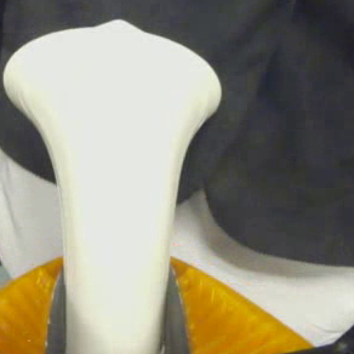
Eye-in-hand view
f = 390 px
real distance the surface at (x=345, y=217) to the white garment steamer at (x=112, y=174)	18.0 cm
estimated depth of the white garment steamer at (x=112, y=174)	13.6 cm
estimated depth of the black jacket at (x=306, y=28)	20.9 cm
